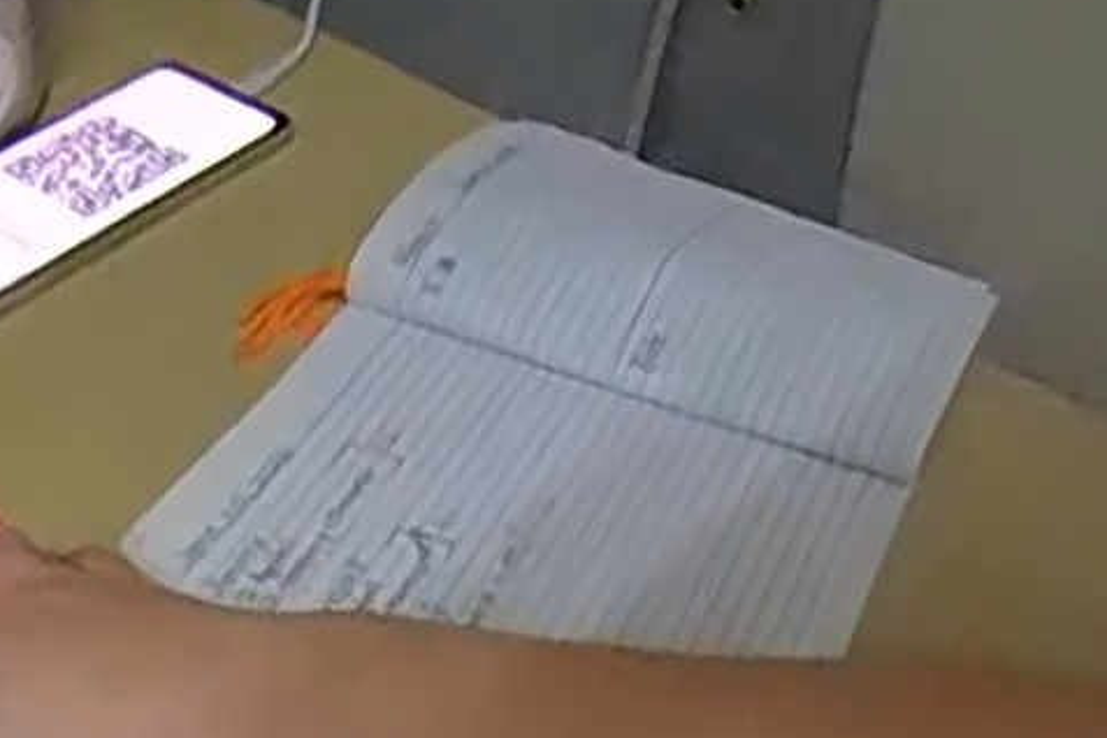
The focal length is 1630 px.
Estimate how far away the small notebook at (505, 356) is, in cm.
52.2
